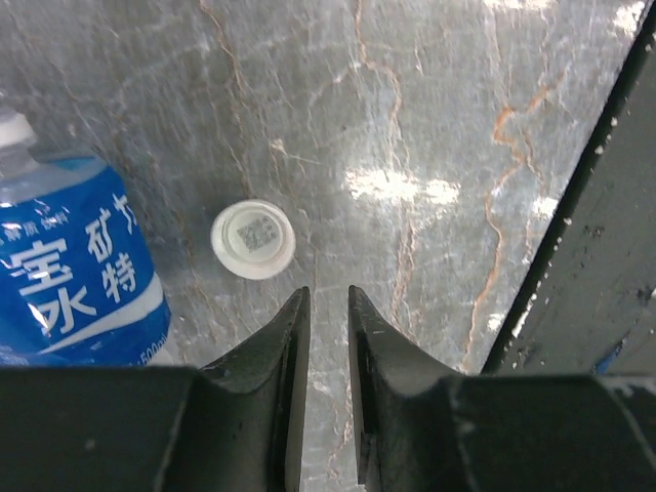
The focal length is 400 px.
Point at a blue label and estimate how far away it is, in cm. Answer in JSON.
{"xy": [83, 301], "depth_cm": 11.4}
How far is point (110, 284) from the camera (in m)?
0.120
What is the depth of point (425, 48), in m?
0.143
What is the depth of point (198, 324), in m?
0.186
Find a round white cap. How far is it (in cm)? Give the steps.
Location: (253, 240)
Endpoints: (236, 204), (271, 276)
Size in the image = √((271 - 236)² + (276 - 204)²) = 80 px
True size ≈ 3.6 cm
Depth = focal length × true size / size in the image = 400 × 3.6 / 80 = 18.0 cm
